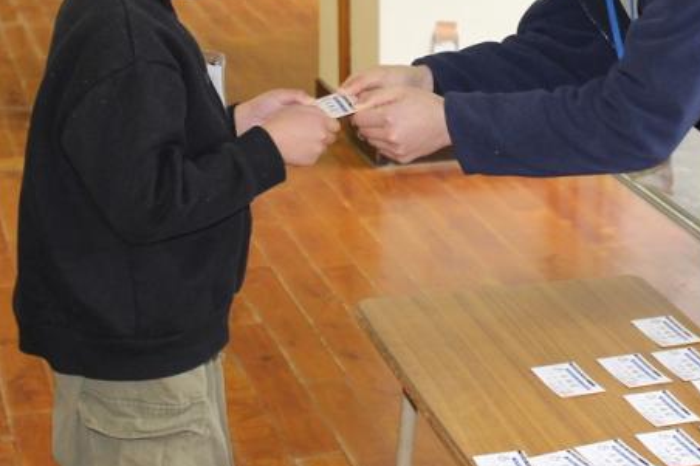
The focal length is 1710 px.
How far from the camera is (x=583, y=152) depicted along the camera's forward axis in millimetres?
1893

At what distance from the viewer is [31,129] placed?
5.97ft

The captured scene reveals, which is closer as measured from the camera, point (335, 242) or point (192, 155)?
point (192, 155)

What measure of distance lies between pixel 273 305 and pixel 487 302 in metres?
1.74

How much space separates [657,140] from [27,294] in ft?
2.26

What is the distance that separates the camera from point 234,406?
3.28 metres

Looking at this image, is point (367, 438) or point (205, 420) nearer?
point (205, 420)

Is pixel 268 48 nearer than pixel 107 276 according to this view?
No

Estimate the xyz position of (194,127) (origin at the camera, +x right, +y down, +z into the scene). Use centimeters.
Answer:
(-16, -11, 180)

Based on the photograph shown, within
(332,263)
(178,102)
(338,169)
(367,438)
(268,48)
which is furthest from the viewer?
(268,48)

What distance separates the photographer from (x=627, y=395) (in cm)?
178

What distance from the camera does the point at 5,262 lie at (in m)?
4.05

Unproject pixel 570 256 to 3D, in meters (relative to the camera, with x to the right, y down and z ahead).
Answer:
(0.52, 0.06, 4.01)

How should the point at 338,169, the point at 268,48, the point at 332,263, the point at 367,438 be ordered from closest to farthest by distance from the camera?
the point at 367,438
the point at 332,263
the point at 338,169
the point at 268,48

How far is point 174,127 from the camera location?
1715 mm

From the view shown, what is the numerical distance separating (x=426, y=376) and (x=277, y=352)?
1.70 meters

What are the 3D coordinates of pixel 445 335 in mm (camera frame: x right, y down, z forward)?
(108, 116, 1942)

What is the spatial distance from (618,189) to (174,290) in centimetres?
285

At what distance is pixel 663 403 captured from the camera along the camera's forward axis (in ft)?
5.78

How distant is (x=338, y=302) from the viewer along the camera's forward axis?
3764 millimetres

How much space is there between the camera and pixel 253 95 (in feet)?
17.5

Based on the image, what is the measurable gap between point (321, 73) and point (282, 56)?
561 mm

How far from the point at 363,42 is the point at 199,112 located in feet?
9.99
